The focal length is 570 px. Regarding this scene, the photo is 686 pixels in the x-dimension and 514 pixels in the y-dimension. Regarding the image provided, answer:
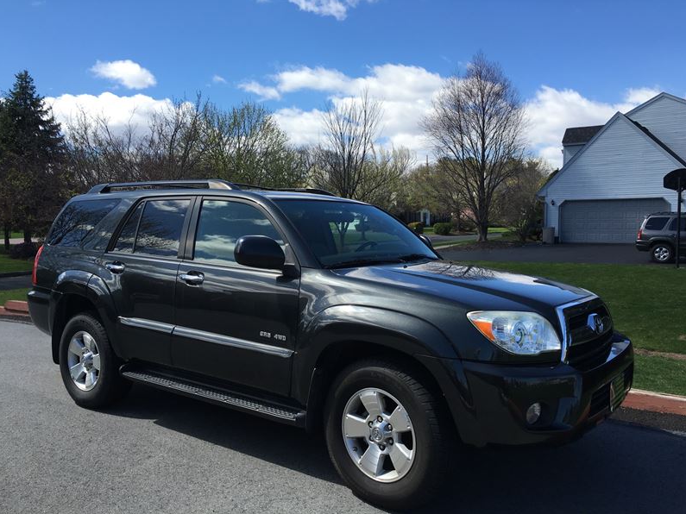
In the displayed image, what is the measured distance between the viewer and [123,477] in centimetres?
363

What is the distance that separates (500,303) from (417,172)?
5873 centimetres

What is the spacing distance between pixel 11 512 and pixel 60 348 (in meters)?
2.29

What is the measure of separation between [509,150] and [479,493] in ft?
97.5

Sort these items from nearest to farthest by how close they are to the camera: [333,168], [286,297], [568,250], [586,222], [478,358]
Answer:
[478,358] < [286,297] < [333,168] < [568,250] < [586,222]

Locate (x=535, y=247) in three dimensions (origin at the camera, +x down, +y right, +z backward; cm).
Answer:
(-45, 952, -2826)

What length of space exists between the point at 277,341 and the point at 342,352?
453 millimetres

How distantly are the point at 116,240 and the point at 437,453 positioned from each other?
11.0 feet

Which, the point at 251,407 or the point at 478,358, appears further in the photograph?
the point at 251,407

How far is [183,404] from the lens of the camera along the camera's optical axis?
17.2 feet

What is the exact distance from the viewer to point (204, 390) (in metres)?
4.11

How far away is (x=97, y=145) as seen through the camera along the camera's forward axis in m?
16.5

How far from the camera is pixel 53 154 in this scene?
2790cm

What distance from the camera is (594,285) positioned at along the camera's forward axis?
12293 mm

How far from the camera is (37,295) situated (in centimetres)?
553

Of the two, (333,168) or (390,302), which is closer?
(390,302)

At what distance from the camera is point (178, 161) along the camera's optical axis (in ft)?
54.1

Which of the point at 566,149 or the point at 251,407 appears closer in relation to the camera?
the point at 251,407

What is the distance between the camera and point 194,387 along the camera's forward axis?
4179 mm

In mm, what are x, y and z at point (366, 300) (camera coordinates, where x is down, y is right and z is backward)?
(255, 136, -3338)

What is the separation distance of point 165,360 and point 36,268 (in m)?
2.19

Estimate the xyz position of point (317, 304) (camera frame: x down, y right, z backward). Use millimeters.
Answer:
(295, -154, -3519)

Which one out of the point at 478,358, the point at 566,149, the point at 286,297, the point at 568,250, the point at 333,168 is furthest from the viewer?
the point at 566,149
